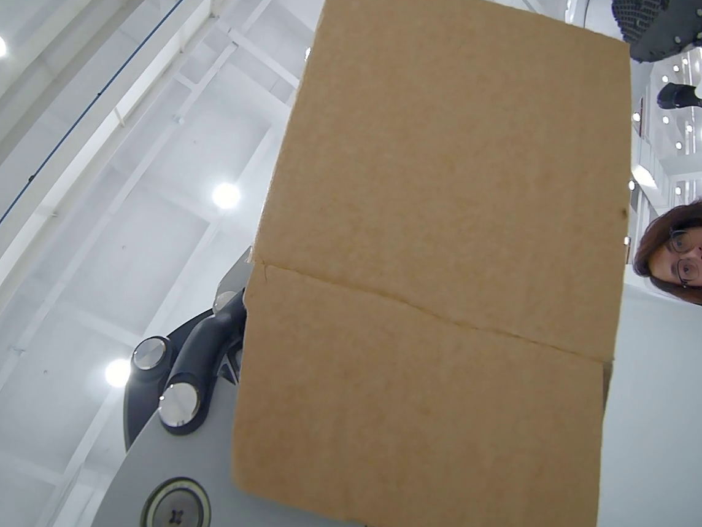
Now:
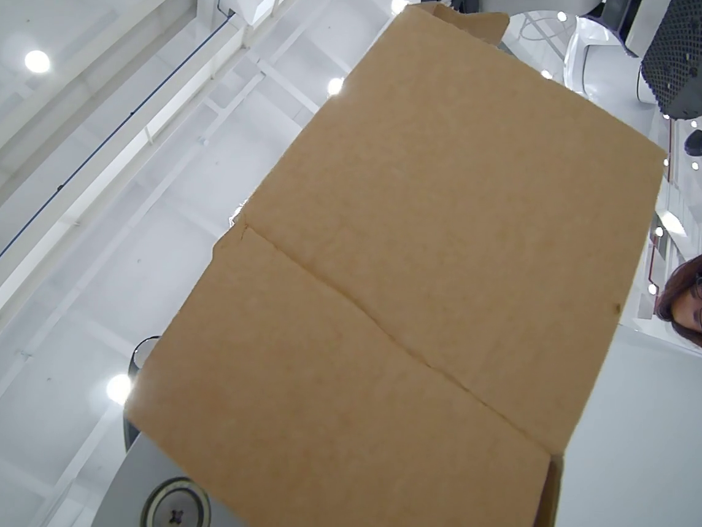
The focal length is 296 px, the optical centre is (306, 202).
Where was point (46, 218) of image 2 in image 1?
[20, 211]
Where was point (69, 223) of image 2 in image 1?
[46, 215]
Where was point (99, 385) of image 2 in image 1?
[96, 372]
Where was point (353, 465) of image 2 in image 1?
moved
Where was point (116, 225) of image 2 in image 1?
[95, 212]
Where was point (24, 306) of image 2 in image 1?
[10, 301]
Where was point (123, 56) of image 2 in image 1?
[83, 33]
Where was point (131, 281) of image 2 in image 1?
[117, 268]
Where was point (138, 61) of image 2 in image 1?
[100, 37]
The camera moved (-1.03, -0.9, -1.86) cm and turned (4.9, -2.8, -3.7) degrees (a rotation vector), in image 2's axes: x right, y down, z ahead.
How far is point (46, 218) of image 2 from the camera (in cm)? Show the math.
In image 1: (20, 211)
Lens distortion: too large to triangulate
Depth by eye ≈ 244.9 cm
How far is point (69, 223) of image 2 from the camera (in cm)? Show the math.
In image 1: (46, 215)
Lens distortion: small
Corrected for the turn = (46, 215) rotated by (-4.9, 2.8, 3.7) degrees = (68, 224)
Shift in x = 68 - 69 = -1 px, too small to triangulate
Depth by eye ≈ 263.0 cm
